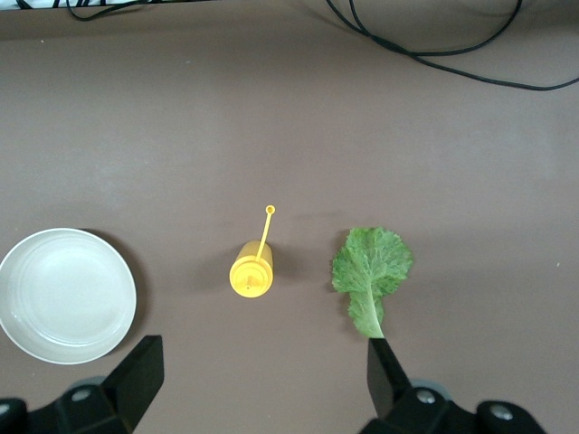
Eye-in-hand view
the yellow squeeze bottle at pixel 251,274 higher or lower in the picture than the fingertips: higher
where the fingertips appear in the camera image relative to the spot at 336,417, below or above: above
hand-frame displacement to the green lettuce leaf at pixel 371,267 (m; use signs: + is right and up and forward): (0.130, -0.051, 0.344)
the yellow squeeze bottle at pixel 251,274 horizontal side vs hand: left
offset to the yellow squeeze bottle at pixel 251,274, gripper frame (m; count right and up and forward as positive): (-0.030, -0.024, 0.210)
